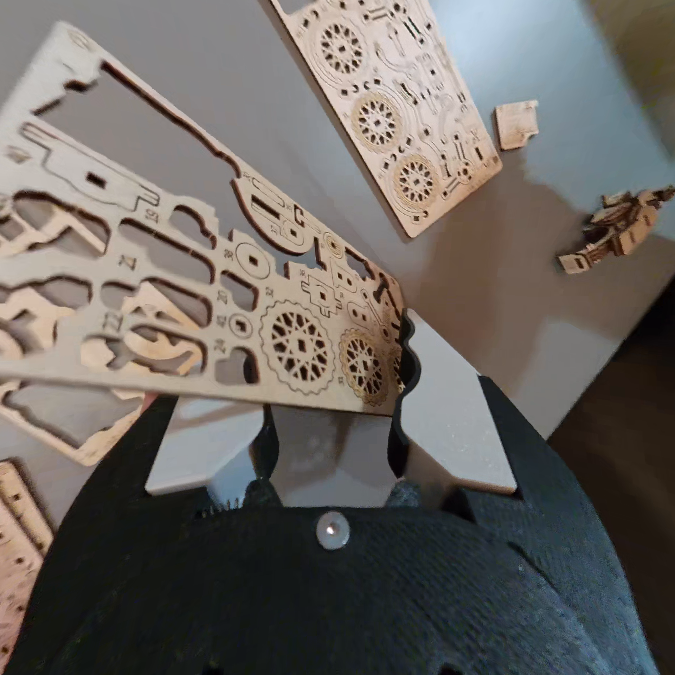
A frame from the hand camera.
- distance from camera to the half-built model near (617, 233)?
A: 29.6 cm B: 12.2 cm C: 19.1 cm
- C
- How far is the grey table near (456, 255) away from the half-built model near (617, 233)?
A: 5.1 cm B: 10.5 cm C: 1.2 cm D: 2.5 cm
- B
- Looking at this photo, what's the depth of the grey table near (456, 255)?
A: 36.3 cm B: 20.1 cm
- B
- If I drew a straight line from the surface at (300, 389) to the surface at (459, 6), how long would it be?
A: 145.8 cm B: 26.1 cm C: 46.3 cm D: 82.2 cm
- B
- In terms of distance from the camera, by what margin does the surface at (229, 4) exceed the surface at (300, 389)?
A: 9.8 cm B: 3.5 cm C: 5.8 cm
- C
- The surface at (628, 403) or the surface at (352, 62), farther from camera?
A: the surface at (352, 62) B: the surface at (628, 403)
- B
